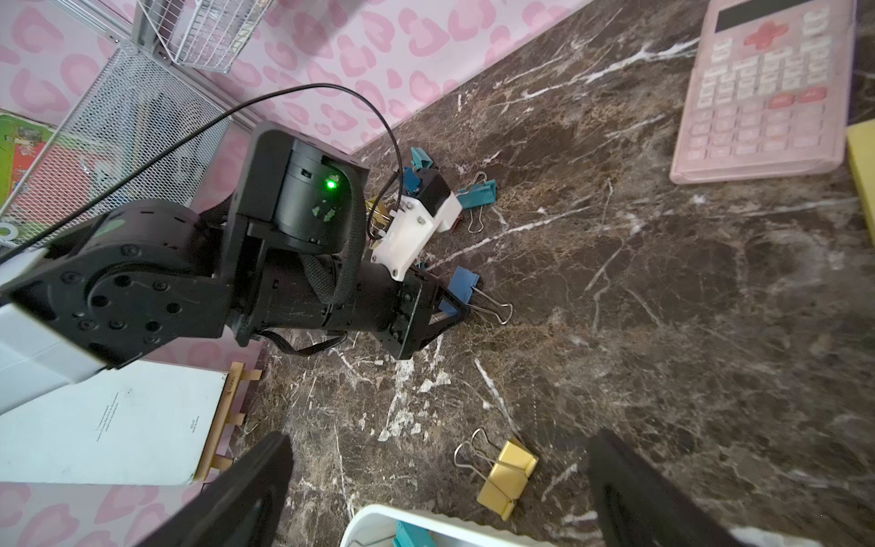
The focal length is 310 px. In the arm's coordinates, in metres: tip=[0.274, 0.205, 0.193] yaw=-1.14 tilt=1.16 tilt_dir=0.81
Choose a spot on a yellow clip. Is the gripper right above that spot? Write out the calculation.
Yellow clip: pixel (506, 473)
Going straight down, the gripper lands at: (607, 467)
Offset right in the image: about -0.069 m
Offset up in the image: about -0.004 m
Image right, in the arm's axes = (cos(yaw), sin(yaw)) = (cos(-1.14), sin(-1.14)) = (0.418, -0.909)
Image up, in the arm's axes = (-sin(yaw), cos(yaw)) = (0.909, 0.418)
Move = offset right * image right + offset up * image up = -0.069 * (0.418, -0.909) + (-0.004) * (0.909, 0.418) = (-0.032, 0.061) m
Target = tip + move = (0.274, 0.205) + (-0.032, 0.061) = (0.242, 0.266) m
Length of the move = sqrt((-0.032)^2 + 0.061^2) = 0.069 m
Lined up (within 0.02 m)? 0.069 >= 0.02, so no
